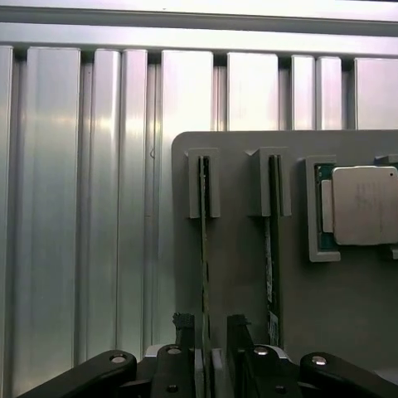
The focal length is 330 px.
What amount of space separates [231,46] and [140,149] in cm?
8.5

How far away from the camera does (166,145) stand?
193 mm

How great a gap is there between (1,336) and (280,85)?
0.223 metres

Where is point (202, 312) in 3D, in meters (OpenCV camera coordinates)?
(0.002, 0.061, 0.173)

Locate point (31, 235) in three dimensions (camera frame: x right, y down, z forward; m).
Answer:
(-0.097, 0.021, 0.187)

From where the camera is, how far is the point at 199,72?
197mm

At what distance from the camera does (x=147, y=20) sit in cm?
19.9

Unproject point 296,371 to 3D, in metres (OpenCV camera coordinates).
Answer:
(0.027, 0.048, 0.090)

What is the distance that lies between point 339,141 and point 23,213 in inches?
7.47

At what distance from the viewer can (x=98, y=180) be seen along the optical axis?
0.192 meters

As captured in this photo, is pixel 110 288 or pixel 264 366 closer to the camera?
pixel 264 366

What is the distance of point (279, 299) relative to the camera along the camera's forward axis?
0.163 metres

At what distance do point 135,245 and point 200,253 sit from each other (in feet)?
0.127

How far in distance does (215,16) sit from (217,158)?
0.323 feet

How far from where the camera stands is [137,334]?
188 mm

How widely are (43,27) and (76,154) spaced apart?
7.9cm

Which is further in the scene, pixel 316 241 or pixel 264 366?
pixel 316 241

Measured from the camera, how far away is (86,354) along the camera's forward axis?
7.33 inches

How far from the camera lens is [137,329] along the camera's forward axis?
0.188 m

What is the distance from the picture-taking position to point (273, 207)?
0.165 metres

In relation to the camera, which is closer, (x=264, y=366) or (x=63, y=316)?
(x=264, y=366)
